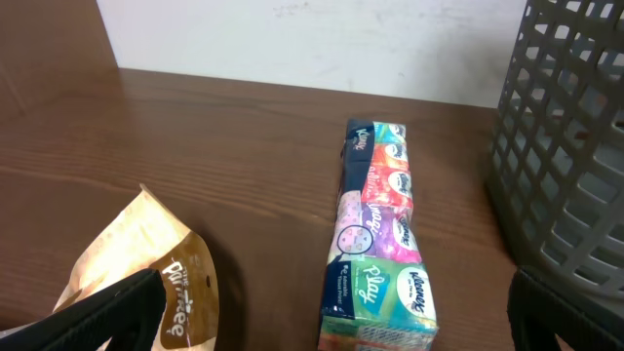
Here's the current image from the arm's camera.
[request] How far is pixel (x=187, y=106) to pixel (x=297, y=97) (centimeters)? Leave out the unit.
[reply] 19.4
[request] Can you estimate how far pixel (x=449, y=322) is from pixel (x=119, y=30) (centimeters)? Leave out the unit.
[reply] 75.0
[request] At what distance from the camera does pixel (x=449, y=322) appear (centimeters)? Leave out the unit.
[reply] 25.2
[request] Depth reading at pixel (x=119, y=30) (centimeters)? Leave out the unit.
[reply] 63.0
[request] Compute the depth of pixel (x=234, y=85) in camera coordinates. Give it in centimeters. Leave out the unit.
[reply] 62.0
[request] What is the distance between the camera and pixel (x=408, y=136) (centimeters)? Leave out the unit.
[reply] 48.6
[request] Could you check if pixel (x=187, y=106) is closer to the camera than 30 centimetres? (yes/no)
[reply] no
[request] How far away does pixel (x=474, y=298) sit from the point where this was shot (centimeters)? Leave out the unit.
[reply] 26.9
